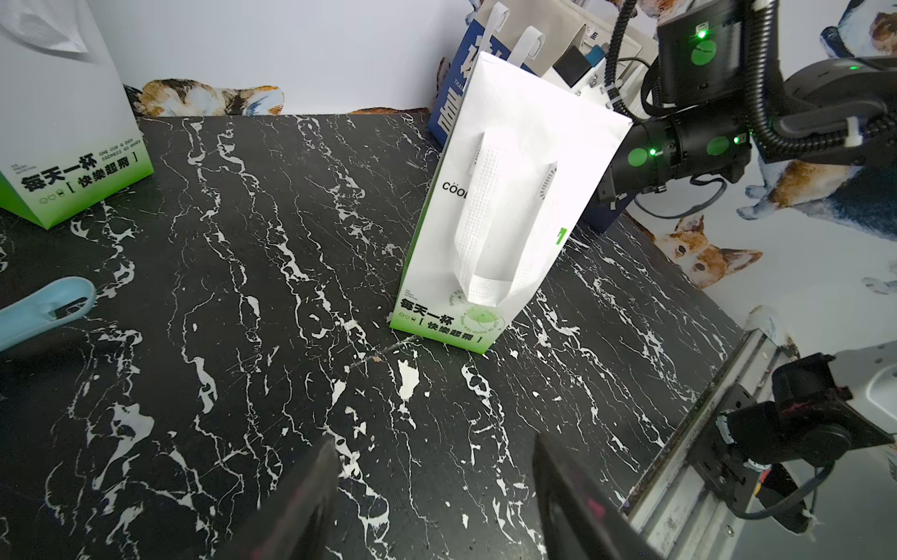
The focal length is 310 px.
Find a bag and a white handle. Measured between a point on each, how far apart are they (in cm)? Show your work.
Bag: pixel (534, 143), depth: about 21.6 cm
White handle: pixel (487, 292), depth: about 27.4 cm
Gap across the image: about 10.3 cm
Depth gap = 27.4 - 21.6 = 5.8 cm
Distance = sqrt(gap across the image^2 + depth gap^2) = sqrt(10.3^2 + 5.8^2) = 11.8 cm
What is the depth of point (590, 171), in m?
0.225
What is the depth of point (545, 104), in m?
0.202
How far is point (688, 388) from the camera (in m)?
0.478
